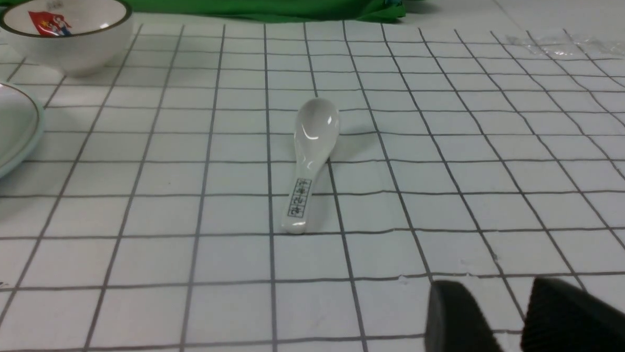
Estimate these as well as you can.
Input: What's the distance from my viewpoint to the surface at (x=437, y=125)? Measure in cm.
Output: Maybe 44.1 cm.
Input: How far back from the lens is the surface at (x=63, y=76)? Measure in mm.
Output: About 465 mm from the camera.
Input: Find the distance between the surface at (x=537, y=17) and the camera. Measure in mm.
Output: Looks like 688 mm.
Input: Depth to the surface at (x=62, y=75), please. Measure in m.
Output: I'd estimate 0.467 m.
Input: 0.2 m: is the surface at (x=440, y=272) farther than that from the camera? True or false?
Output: True
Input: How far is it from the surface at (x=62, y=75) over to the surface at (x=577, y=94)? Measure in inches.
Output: Just about 20.6 in.
